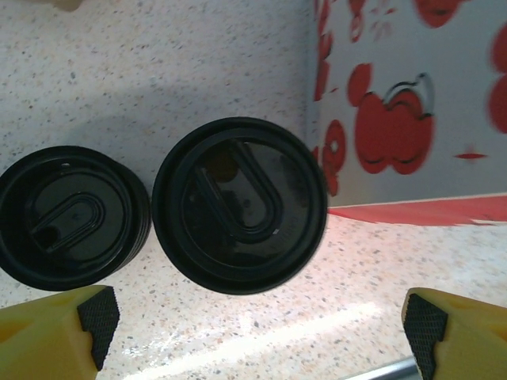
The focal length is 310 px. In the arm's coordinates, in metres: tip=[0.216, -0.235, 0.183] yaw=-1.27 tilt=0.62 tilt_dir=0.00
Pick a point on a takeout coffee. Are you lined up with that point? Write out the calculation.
Takeout coffee: at (238, 206)
Spot straight below the gripper: (236, 277)
Error right in the image ≈ 0.001 m
Error up in the image ≈ 0.032 m
Image right, in the arm's axes = (cos(yaw), sin(yaw)) = (cos(-1.27), sin(-1.27)) = (0.296, -0.955)
Image up, in the arm's axes = (-sin(yaw), cos(yaw)) = (0.955, 0.296)
Move = error right × image right + error up × image up = 0.001 × (0.296, -0.955) + 0.032 × (0.955, 0.296) = (0.031, 0.009) m
New position = tip + move = (0.216, -0.235) + (0.031, 0.009) = (0.247, -0.226) m
Distance to move = √(0.031² + 0.009²) = 0.032 m
Lined up (within 0.02 m)? 0.032 ≥ 0.02, so no
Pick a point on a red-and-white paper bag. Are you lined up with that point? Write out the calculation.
Red-and-white paper bag: at (412, 103)
Spot straight below the gripper: (236, 277)
Error right in the image ≈ 0.068 m
Error up in the image ≈ 0.073 m
Image right, in the arm's axes = (cos(yaw), sin(yaw)) = (cos(-1.27), sin(-1.27)) = (0.296, -0.955)
Image up, in the arm's axes = (-sin(yaw), cos(yaw)) = (0.955, 0.296)
Move = error right × image right + error up × image up = 0.068 × (0.296, -0.955) + 0.073 × (0.955, 0.296) = (0.090, -0.043) m
New position = tip + move = (0.216, -0.235) + (0.090, -0.043) = (0.306, -0.278) m
Distance to move = √(0.090² + (-0.043)²) = 0.100 m
Lined up (within 0.02 m)? 0.100 ≥ 0.02, so no
